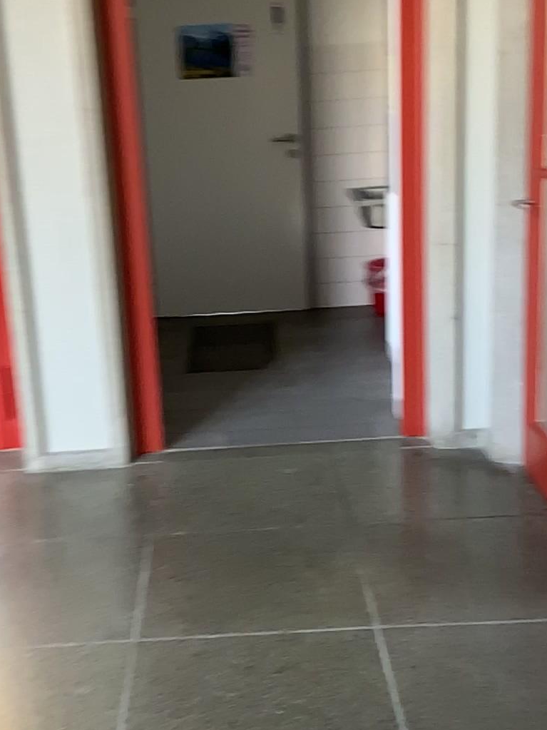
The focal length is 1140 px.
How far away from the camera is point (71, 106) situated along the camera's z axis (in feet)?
13.3

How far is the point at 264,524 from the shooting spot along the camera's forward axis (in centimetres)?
386

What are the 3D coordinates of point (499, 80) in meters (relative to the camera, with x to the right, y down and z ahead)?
(0.75, -0.95, 3.83)

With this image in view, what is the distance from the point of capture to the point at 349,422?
488cm

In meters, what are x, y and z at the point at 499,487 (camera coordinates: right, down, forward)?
(0.80, 0.43, 4.09)

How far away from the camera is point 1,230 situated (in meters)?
4.28

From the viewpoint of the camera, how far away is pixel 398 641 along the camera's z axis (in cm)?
308

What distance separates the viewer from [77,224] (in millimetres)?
4159

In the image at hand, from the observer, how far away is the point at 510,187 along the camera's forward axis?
3.82 metres

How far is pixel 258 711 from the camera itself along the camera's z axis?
2.78 metres

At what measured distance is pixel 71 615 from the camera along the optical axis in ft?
10.8

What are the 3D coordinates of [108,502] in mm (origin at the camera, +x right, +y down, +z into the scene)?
(-594, 497, 4092)
